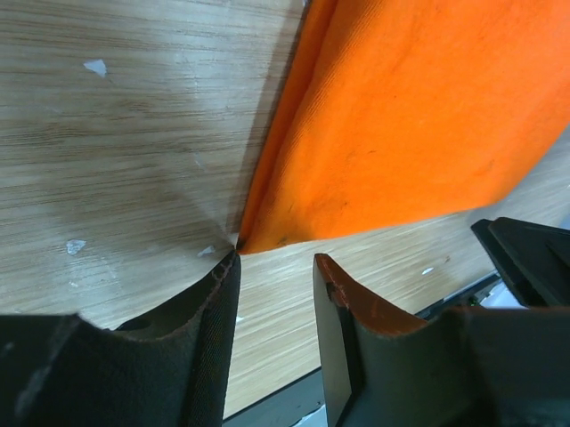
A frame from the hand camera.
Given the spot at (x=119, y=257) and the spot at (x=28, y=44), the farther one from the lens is the spot at (x=119, y=257).
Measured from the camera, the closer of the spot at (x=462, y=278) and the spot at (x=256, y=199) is the spot at (x=256, y=199).
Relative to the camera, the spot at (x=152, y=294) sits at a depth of 14 centimetres.
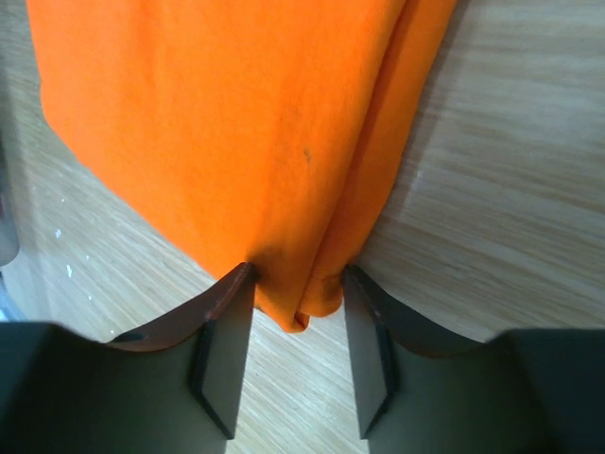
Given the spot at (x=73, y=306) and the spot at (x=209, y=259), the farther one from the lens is the spot at (x=73, y=306).
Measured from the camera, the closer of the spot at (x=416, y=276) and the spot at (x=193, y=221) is the spot at (x=416, y=276).
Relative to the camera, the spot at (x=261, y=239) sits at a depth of 16 centimetres.
